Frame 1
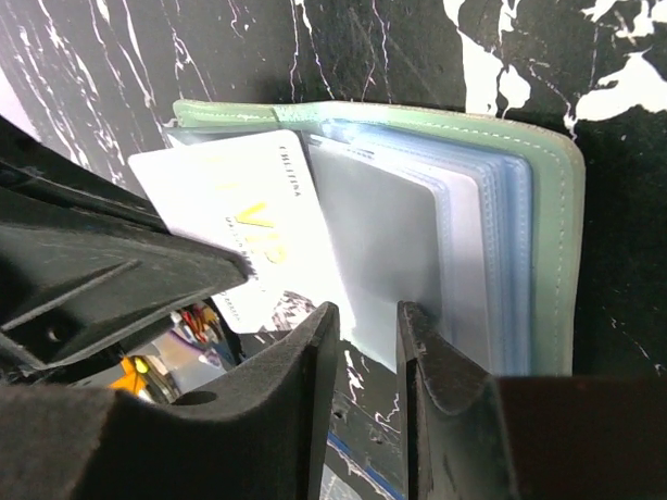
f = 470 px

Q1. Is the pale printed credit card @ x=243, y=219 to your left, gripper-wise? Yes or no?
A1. Yes

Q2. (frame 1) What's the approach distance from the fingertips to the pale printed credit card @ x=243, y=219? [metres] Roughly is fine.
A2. Measured along the approach axis, the fingertips are short of the pale printed credit card @ x=243, y=219 by 0.03 metres.

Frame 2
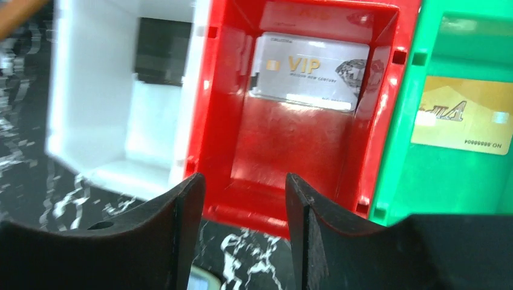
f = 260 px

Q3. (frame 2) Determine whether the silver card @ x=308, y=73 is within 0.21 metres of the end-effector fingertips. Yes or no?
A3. Yes

